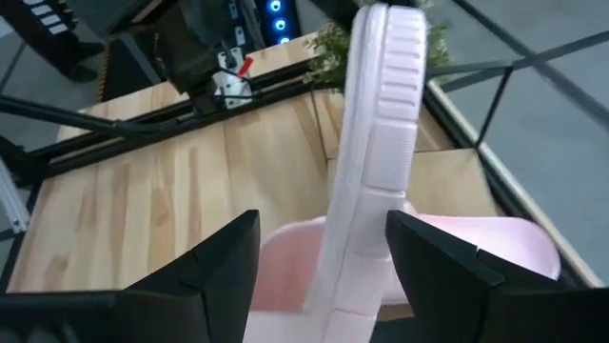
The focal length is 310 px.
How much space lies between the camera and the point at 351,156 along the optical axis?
0.10m

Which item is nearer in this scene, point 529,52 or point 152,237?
point 152,237

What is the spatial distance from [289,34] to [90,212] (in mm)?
1605

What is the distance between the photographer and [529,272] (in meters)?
0.06

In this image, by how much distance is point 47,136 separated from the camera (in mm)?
629

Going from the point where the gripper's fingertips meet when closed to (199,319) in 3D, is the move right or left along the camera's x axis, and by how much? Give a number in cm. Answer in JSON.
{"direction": "left", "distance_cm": 3.0}

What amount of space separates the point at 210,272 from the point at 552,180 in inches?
64.00

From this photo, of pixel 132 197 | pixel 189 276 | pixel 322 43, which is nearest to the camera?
pixel 189 276

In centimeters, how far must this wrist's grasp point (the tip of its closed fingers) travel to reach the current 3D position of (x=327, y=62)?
31.5

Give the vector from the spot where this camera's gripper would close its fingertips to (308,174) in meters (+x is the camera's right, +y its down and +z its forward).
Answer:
(0.000, -0.010, 0.382)

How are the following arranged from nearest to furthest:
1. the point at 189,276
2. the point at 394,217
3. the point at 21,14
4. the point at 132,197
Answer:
the point at 189,276, the point at 394,217, the point at 132,197, the point at 21,14

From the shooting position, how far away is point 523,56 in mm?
1734

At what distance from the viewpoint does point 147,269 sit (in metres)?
0.45

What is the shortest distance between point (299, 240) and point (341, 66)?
0.866 feet

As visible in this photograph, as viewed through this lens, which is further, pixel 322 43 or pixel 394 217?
pixel 322 43

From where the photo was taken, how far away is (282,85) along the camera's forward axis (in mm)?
609

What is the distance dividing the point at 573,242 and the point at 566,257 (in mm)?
1072

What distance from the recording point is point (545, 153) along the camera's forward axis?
1.36m

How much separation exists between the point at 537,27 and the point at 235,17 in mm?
1818

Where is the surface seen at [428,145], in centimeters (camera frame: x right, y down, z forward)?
(19.6, -3.7, 48.0)

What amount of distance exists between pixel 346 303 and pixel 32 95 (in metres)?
3.14

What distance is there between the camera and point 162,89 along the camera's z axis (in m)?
0.69

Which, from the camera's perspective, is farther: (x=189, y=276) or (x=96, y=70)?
(x=96, y=70)

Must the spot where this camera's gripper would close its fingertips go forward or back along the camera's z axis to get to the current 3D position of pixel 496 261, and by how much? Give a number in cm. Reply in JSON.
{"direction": "back", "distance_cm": 4.0}

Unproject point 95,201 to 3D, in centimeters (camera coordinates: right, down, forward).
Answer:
(-36.8, 5.8, 54.7)

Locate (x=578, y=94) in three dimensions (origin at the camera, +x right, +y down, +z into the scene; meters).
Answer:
(1.366, -0.367, 1.517)

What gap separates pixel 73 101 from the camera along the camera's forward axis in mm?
2201
